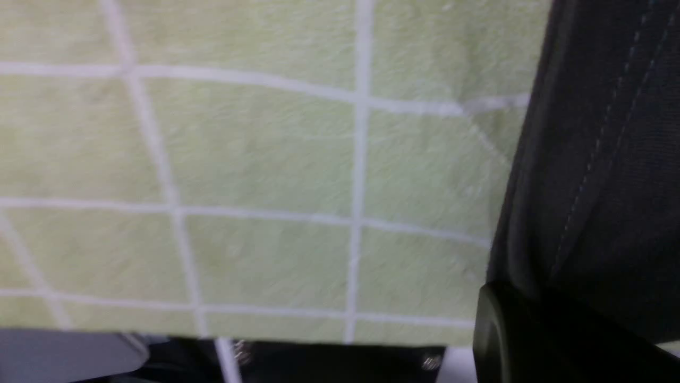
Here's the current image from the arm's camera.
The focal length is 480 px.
pixel [240, 112] depth from viewpoint - 11.1 centimeters.
pixel [539, 205] vs pixel [512, 331] closest - Pixel [512, 331].
camera-to-pixel [119, 132] distance - 11.6 centimeters.
pixel [564, 18] camera range - 9.6 centimeters.
